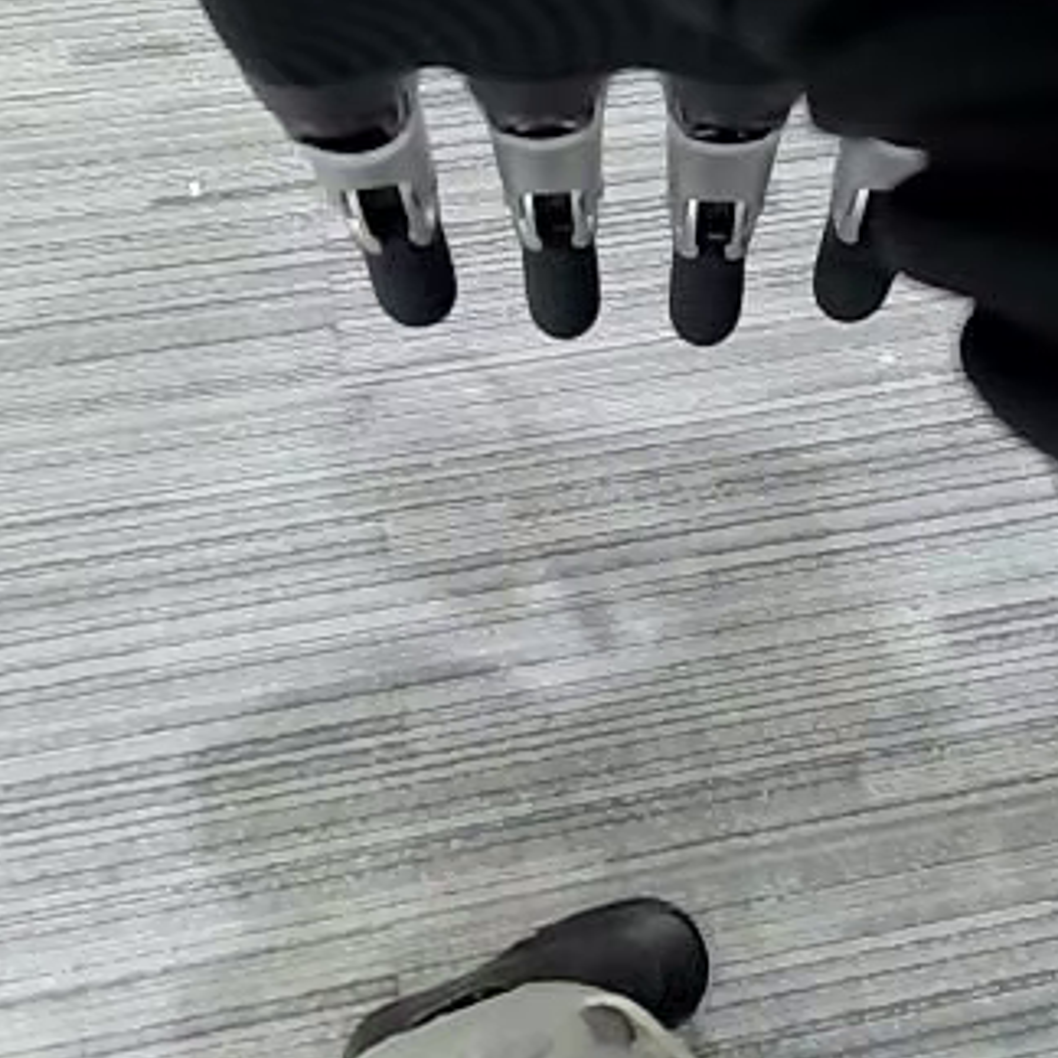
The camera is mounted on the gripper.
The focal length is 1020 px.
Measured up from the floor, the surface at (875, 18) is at 55.0 cm.
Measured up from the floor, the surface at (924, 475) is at 0.0 cm.
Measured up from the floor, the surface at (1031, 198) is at 54.4 cm.
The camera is 59.2 cm above the floor.
